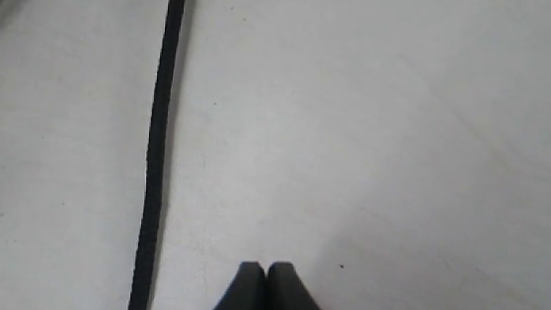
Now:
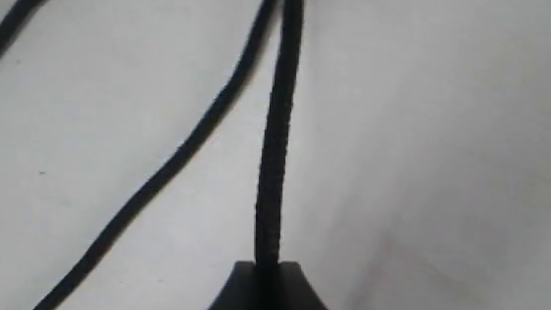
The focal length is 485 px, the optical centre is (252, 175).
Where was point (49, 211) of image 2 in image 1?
out of view
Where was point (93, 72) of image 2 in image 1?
out of view
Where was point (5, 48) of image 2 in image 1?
out of view
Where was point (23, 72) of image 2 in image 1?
out of view
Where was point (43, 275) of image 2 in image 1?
out of view
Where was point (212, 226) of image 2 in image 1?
out of view
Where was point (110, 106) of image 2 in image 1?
out of view
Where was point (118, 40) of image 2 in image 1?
out of view
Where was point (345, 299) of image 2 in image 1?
out of view
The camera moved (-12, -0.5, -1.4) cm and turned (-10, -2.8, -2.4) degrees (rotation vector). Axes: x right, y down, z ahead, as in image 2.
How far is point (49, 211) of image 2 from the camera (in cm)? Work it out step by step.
Match in image 1: out of view, so can't triangulate
Estimated depth ≈ 23.5 cm
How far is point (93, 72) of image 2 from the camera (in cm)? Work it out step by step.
Match in image 1: out of view, so can't triangulate
Estimated depth ≈ 23.2 cm
